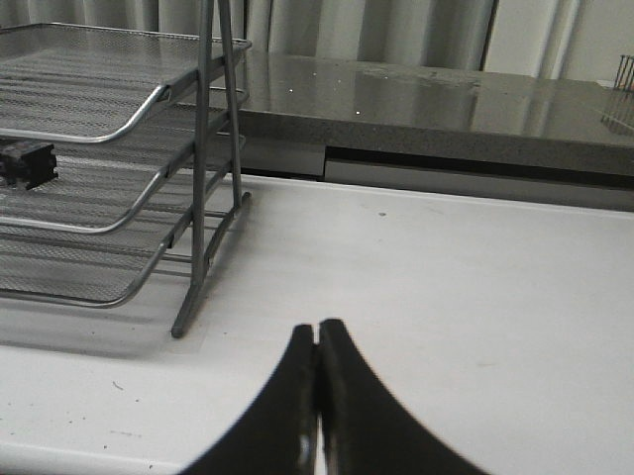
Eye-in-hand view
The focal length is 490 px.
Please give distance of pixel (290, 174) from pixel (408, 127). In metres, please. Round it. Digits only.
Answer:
0.18
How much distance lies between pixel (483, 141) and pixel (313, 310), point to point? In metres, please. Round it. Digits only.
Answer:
0.37
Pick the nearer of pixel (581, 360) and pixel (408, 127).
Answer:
pixel (581, 360)
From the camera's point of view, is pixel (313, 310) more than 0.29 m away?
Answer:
Yes.
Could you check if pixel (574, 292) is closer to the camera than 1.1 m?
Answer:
Yes.
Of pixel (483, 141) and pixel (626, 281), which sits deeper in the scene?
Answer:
pixel (483, 141)
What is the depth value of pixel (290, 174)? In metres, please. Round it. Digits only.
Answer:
0.72
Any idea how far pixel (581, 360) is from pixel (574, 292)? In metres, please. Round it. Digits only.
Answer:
0.11
